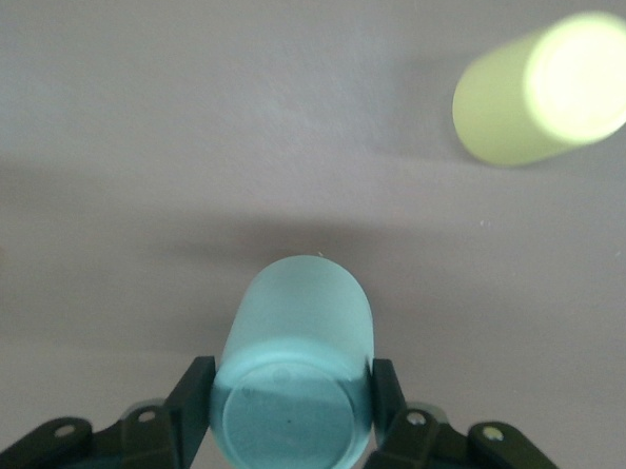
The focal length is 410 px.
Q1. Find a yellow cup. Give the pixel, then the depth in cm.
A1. (548,86), 18.1 centimeters

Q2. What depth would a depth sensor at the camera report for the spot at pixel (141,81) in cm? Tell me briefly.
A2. About 26.4 centimeters.

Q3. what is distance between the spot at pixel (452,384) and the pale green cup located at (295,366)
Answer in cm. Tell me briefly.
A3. I'd say 20.1 centimeters.

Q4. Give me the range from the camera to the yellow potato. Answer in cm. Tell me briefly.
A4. The camera can't see the yellow potato from here.

